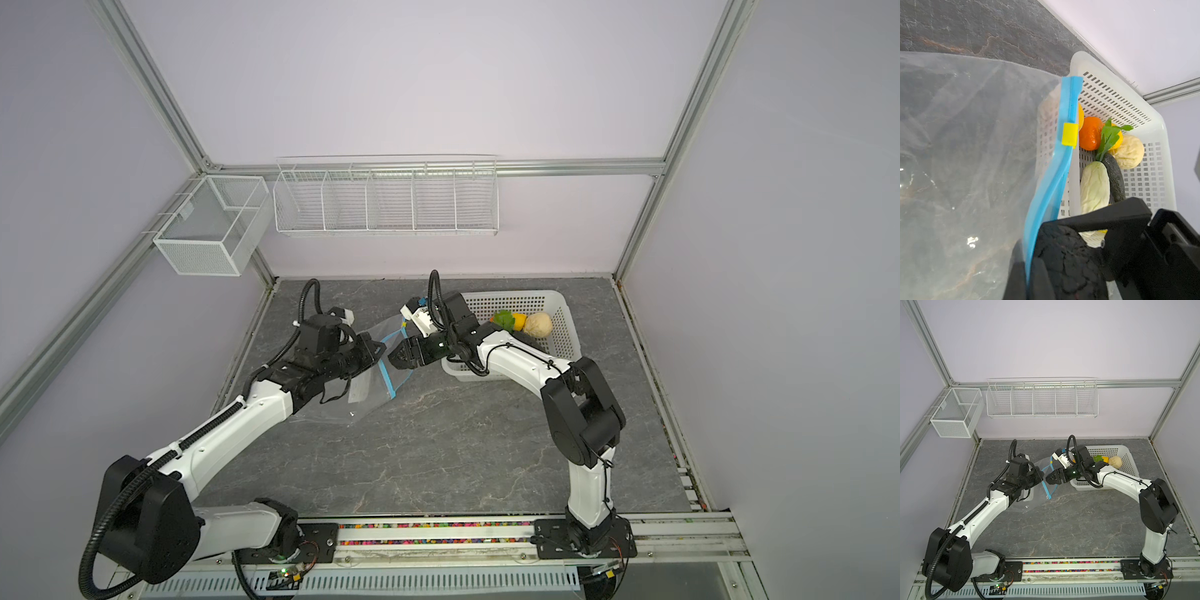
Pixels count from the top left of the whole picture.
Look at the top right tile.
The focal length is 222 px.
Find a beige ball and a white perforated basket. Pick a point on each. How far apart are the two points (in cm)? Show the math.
Beige ball: at (1128, 152), depth ~ 45.8 cm
White perforated basket: at (1161, 125), depth ~ 48.8 cm
Difference in the image plane ~ 10.1 cm
Depth difference = 48.8 - 45.8 = 3.0 cm
Straight-line distance = sqrt(difference in the image plane**2 + depth difference**2) = sqrt(10.1**2 + 3.0**2) = 10.5 cm
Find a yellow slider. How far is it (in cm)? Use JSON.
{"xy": [1070, 134], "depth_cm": 12.3}
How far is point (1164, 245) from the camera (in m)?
0.150
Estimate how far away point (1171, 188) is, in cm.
46.0
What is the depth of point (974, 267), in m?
0.262
